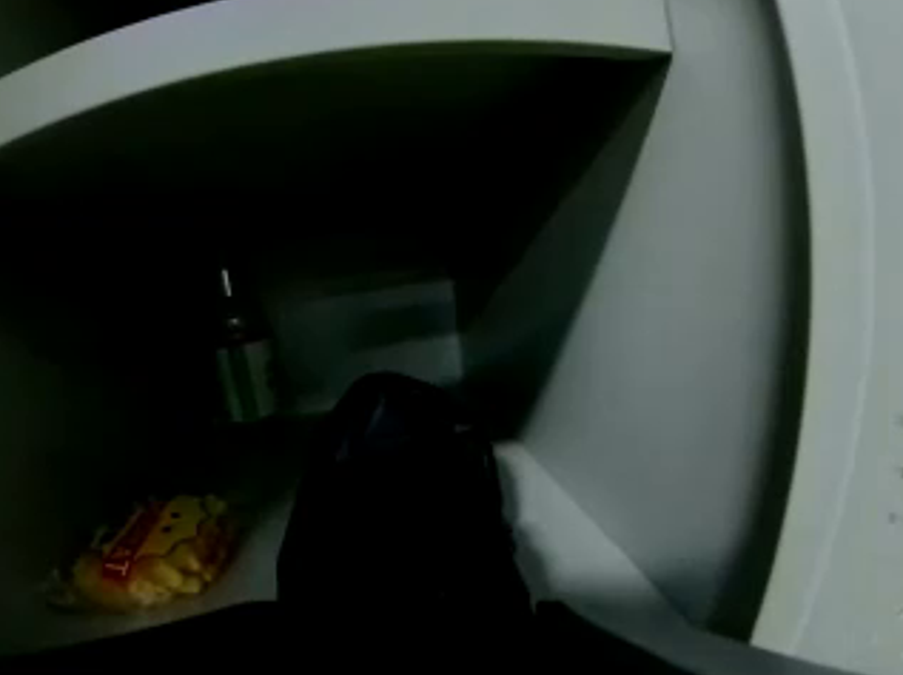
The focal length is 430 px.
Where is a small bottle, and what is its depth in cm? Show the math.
Location: (240, 346)
Edge pixels: (237, 287), (251, 423)
Span in the image = √((251 - 237)² + (423 - 287)²) = 137 px
Actual span ≈ 13.3 cm
Depth = focal length · actual span / span in the image = 430 · 13.3 / 137 = 41.7 cm
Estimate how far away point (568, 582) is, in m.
0.163
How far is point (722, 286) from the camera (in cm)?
10.2
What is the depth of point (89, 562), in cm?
18.0
